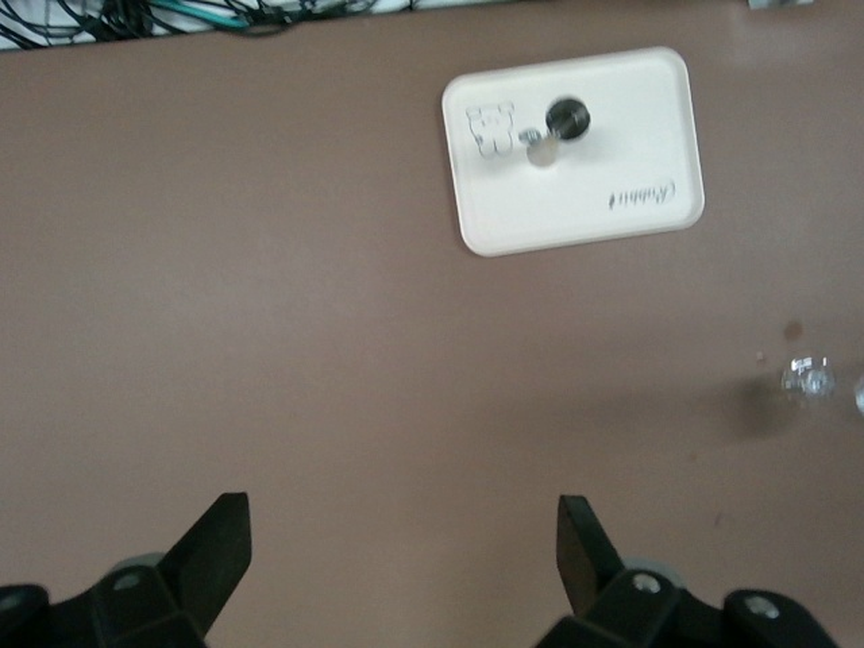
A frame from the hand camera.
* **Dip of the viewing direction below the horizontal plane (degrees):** 88°
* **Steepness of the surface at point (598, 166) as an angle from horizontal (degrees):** 0°
